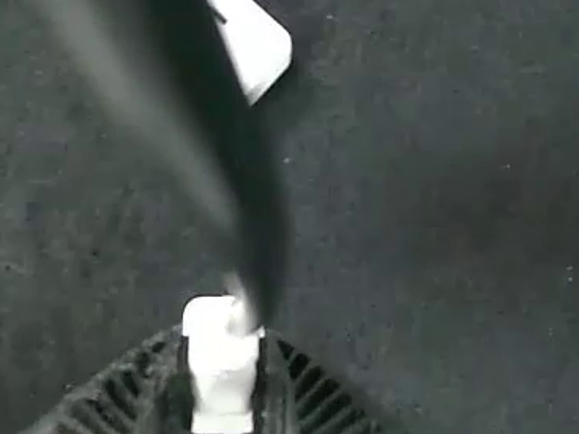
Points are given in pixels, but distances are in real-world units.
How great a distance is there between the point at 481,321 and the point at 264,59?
9.8 centimetres

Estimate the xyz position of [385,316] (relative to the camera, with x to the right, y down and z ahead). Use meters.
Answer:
(0.028, 0.029, 0.211)

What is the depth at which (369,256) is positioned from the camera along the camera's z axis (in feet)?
0.69

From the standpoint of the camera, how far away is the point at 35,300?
21.0 cm

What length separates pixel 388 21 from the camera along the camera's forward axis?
0.21 m

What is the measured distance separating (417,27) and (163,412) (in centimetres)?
14.0

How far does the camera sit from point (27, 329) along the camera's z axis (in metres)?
0.21

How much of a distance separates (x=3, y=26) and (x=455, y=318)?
0.16 meters

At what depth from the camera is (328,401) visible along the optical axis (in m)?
0.11

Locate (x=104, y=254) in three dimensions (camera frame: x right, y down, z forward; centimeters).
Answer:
(-5.5, 1.1, 21.0)

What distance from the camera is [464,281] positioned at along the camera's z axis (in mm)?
211

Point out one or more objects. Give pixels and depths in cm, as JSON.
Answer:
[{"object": "small white plug", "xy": [224, 371], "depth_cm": 12.3}]

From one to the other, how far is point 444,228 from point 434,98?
0.122 ft

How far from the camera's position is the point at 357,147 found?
209mm

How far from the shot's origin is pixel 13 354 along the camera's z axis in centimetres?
21.1

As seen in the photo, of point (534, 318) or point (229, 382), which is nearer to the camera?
point (229, 382)

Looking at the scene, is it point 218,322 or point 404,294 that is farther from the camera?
point 404,294
